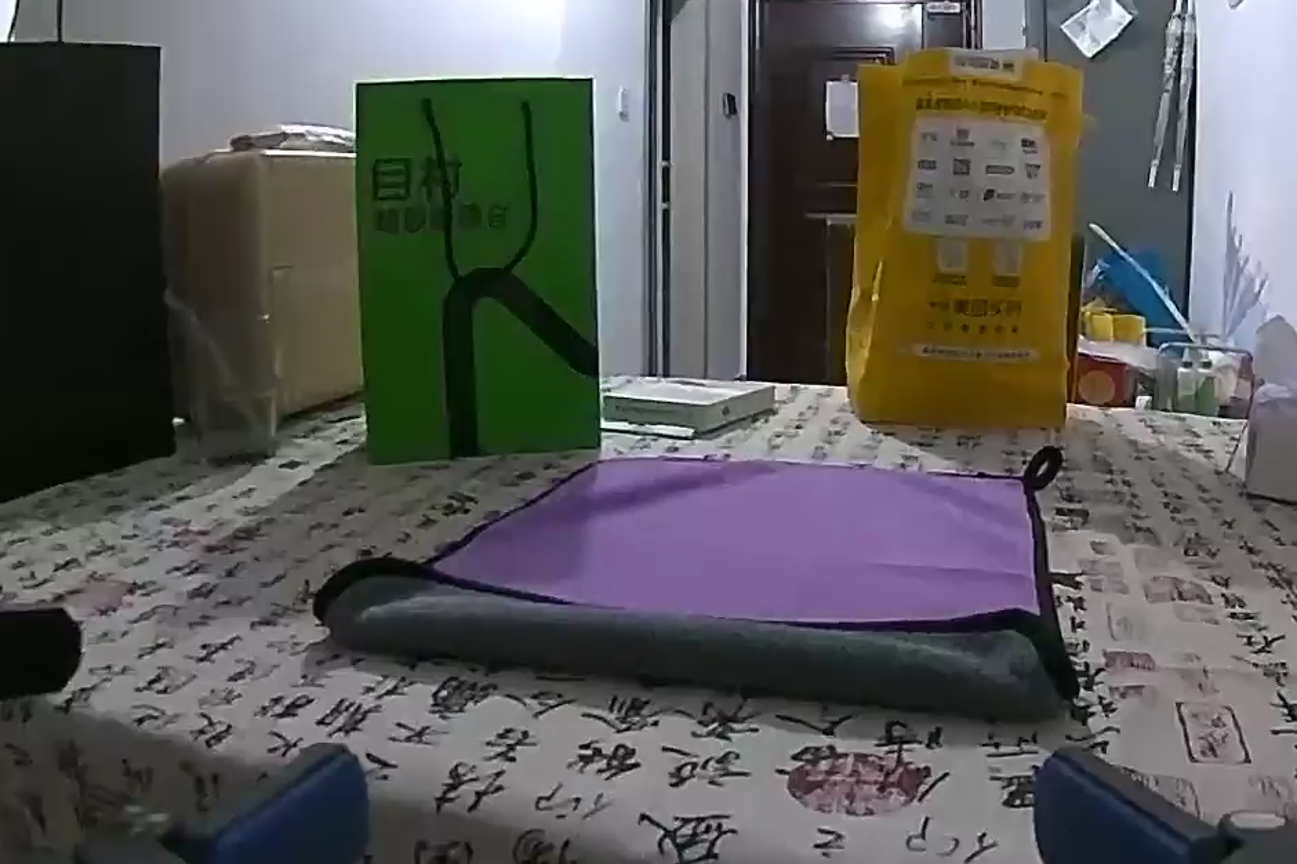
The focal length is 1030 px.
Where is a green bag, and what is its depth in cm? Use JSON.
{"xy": [475, 174], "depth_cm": 67.4}
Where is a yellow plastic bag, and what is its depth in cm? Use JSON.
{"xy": [965, 192], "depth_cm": 75.7}
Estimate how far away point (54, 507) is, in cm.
59.0
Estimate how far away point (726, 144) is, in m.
4.862
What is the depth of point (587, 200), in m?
0.707
